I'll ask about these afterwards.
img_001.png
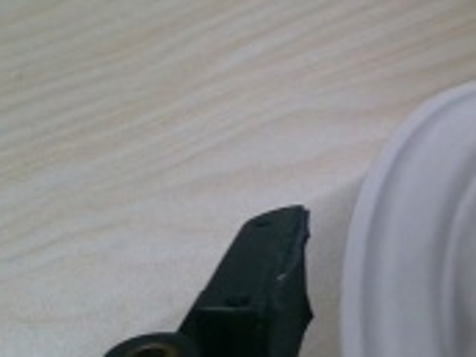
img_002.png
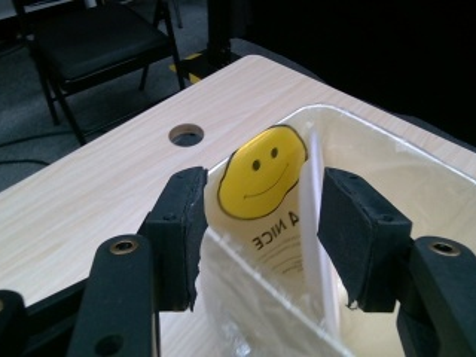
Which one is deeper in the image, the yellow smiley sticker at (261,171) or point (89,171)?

Point (89,171)

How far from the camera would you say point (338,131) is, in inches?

Roughly 10.7 inches

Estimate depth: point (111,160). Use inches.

Roughly 16.6 inches

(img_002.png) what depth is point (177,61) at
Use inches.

Roughly 47.2 inches

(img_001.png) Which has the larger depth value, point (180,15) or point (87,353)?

Point (180,15)

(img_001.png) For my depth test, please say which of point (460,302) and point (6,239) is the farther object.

Point (6,239)

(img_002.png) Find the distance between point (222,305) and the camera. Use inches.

Roughly 8.8 inches

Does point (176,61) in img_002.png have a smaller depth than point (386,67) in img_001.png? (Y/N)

N

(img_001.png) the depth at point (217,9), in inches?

Roughly 8.4 inches

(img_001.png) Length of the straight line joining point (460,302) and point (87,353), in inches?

Roughly 3.3 inches

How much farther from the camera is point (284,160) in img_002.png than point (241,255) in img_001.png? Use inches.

6.5 inches

